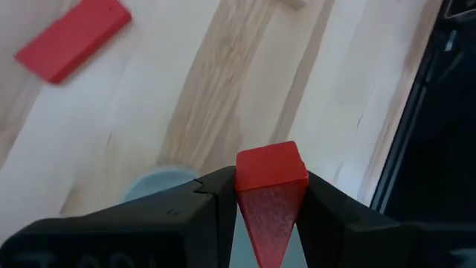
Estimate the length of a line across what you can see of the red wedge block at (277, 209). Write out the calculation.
True span ≈ 4.4 cm
Endpoints: (264, 147), (286, 247)
Span in pixels = √((286 − 264)² + (247 − 147)²) = 102 px
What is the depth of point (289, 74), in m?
0.231
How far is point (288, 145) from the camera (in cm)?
9.7
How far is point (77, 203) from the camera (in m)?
0.181
